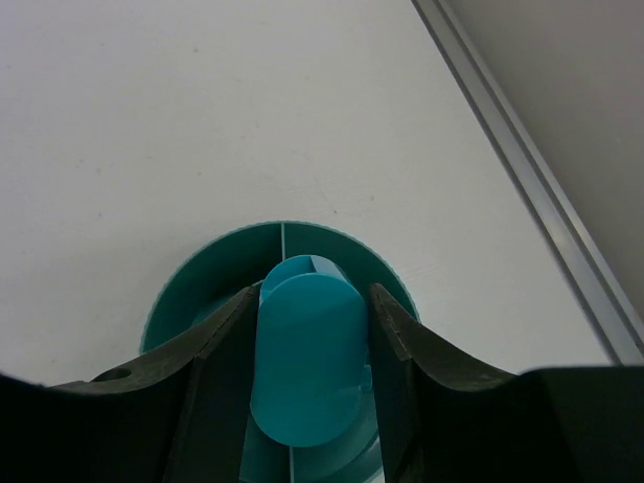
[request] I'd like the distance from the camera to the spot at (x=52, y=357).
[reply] about 29.0 cm
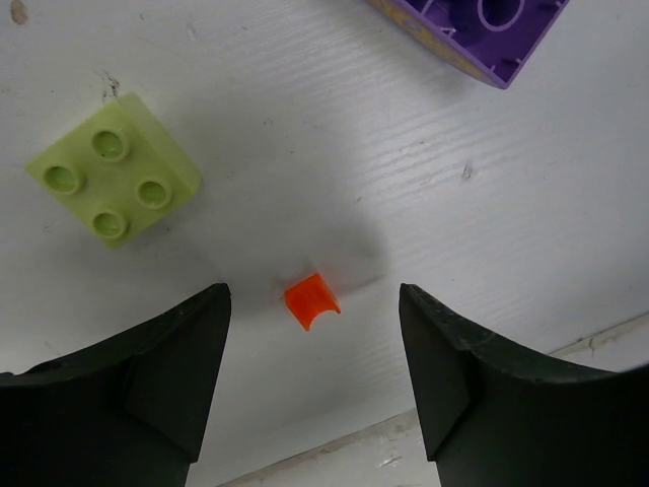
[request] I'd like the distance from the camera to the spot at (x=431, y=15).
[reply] about 10.4 cm
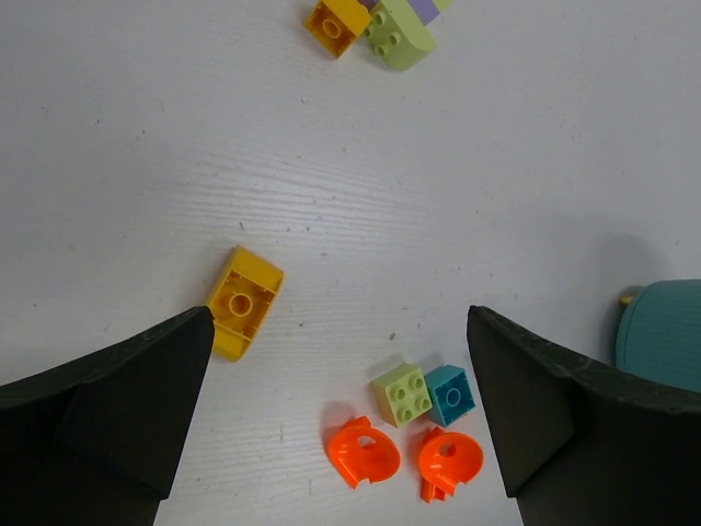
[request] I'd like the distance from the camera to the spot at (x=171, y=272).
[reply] about 24.3 cm
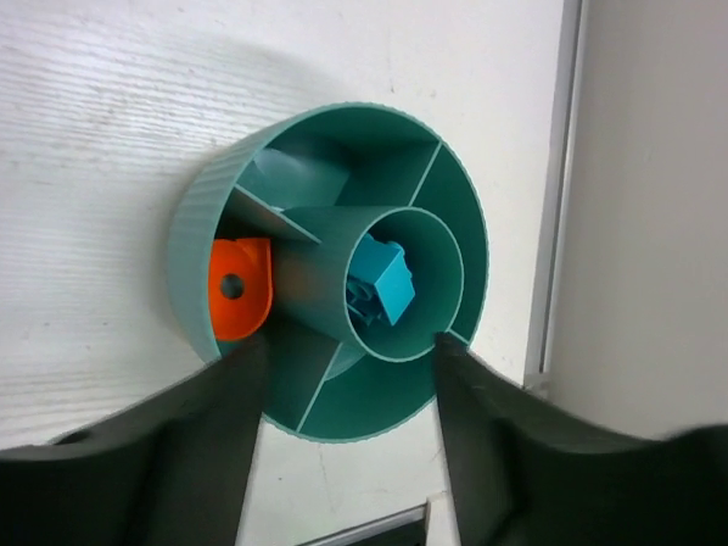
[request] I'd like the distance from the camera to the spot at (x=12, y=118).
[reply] about 20.9 cm
